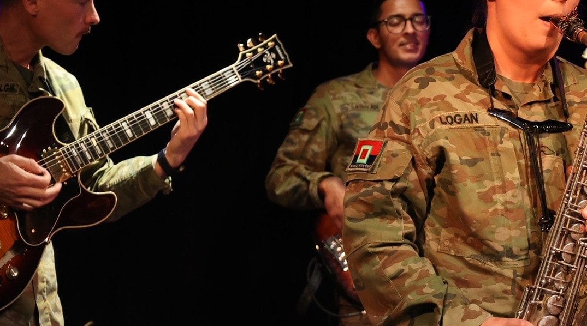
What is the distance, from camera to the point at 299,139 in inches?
226

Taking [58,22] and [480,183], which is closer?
[480,183]

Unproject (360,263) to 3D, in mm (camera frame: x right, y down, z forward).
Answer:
(176, 263, 2641)

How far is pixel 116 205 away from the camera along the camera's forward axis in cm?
411

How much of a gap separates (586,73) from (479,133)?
0.52m

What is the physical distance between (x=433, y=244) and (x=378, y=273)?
22 centimetres

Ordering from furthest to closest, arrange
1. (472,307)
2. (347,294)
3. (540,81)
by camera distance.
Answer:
(347,294)
(540,81)
(472,307)

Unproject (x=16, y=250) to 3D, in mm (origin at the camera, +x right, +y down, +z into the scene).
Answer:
(-997, 315, 3698)

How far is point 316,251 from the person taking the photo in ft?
18.8

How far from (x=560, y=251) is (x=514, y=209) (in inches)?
6.5

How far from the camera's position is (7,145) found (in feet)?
12.4

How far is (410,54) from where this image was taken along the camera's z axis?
5.68 m

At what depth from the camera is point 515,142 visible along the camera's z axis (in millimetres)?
2758

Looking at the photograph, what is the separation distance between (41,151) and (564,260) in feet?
6.85

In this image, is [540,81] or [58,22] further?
[58,22]

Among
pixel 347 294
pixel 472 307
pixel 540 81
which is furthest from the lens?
pixel 347 294

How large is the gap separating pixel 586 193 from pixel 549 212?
0.11 metres

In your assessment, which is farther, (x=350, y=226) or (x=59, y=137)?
(x=59, y=137)

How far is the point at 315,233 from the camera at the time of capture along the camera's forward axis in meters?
5.71

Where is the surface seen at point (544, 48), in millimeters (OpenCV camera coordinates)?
(713, -324, 2828)

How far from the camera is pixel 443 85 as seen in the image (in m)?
2.81

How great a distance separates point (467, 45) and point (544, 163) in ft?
1.38

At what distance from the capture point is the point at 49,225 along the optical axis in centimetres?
383
